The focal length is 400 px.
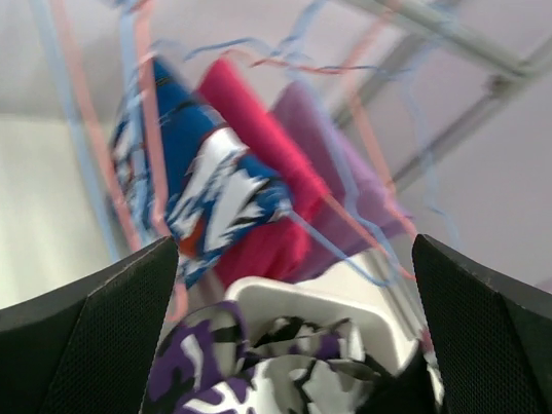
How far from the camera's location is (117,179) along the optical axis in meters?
0.549

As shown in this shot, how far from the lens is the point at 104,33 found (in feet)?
2.046

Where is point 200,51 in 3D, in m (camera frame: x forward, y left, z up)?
(0.721, 0.135, 0.279)

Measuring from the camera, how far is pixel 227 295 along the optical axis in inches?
19.19

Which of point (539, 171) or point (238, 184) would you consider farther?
point (539, 171)

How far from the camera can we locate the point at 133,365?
0.368 feet

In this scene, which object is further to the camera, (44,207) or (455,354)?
(44,207)

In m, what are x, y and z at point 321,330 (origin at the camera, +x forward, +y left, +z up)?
(0.570, -0.064, -0.175)

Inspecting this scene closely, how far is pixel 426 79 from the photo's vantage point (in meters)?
0.915

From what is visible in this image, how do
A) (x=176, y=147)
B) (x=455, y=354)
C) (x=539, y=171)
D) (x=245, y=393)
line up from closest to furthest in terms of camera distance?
(x=455, y=354) < (x=245, y=393) < (x=176, y=147) < (x=539, y=171)

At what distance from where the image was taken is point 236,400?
386 millimetres

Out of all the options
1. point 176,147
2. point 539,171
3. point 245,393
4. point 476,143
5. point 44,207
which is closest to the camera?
point 245,393

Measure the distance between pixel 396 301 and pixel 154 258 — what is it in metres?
0.853

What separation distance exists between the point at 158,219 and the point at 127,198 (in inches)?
2.76

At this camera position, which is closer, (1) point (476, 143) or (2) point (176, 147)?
(2) point (176, 147)

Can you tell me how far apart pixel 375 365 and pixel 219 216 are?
31.3 centimetres

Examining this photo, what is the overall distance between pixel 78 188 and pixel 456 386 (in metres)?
0.661

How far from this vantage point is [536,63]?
64.3 cm

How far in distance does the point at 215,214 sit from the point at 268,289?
13.3cm

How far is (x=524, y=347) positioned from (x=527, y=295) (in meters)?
0.016

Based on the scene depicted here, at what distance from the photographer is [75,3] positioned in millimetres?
568

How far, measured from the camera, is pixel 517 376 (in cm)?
7.8

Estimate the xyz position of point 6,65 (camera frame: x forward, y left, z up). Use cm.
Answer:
(60.6, 39.8, 21.0)
